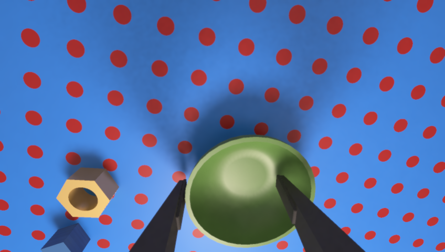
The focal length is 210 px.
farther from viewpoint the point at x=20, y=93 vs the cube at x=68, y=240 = cube at x=68, y=240
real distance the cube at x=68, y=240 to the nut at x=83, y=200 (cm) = 3.5
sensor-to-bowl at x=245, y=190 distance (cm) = 17.2
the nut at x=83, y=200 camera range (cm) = 16.2
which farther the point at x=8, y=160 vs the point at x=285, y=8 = point at x=8, y=160
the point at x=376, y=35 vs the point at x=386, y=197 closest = point at x=376, y=35
